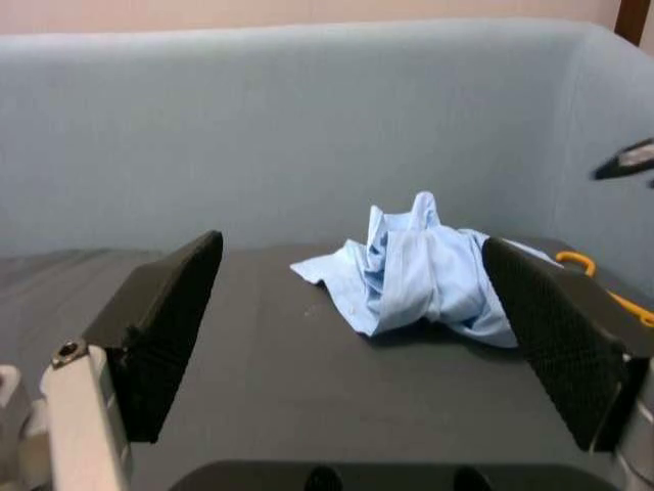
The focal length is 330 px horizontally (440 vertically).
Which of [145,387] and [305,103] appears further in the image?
[305,103]

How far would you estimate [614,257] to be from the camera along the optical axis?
625 millimetres

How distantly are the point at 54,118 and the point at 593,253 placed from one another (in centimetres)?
115.4

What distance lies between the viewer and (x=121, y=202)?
0.76m

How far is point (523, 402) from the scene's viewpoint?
13.79 inches

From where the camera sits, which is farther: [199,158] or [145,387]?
[199,158]

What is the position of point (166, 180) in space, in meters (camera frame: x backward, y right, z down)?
(-0.745, -0.358, -0.114)

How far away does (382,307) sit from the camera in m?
0.41

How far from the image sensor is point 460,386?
0.37 meters

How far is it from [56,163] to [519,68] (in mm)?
1019

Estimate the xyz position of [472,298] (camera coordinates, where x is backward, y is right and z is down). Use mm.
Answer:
(-405, 181, 46)

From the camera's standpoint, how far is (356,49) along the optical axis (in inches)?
26.85

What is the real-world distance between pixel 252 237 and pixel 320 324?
1.203 feet

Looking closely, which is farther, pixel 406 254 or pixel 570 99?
pixel 570 99

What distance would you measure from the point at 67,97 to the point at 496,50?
0.91 metres

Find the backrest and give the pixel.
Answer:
(257, 124)

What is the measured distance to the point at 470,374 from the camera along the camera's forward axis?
382 millimetres

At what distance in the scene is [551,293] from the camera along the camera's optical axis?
0.09 meters
